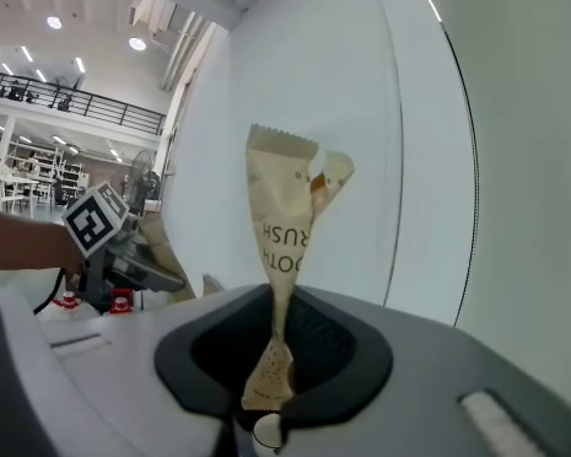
Of the spot at pixel column 150, row 148 and the spot at pixel column 219, row 136, which lies nearer to the camera?
Answer:
the spot at pixel column 219, row 136
Figure out whether the spot at pixel column 140, row 66 or the toothbrush packet near column 280, row 216 is nearer the camera.
Answer:
the toothbrush packet near column 280, row 216
Verify: the spot at pixel column 231, row 268 has smaller depth from the camera than the spot at pixel column 322, row 121. Reply YES or NO.
Answer:
NO
I'd like the distance from the camera to the spot at pixel column 181, row 168.
Answer:
1.336m
Estimate how far from the lens the spot at pixel column 338, row 133 is.
Answer:
0.336m
The spot at pixel column 181, row 168 and the toothbrush packet near column 280, row 216: distance?
Answer:
1.576m
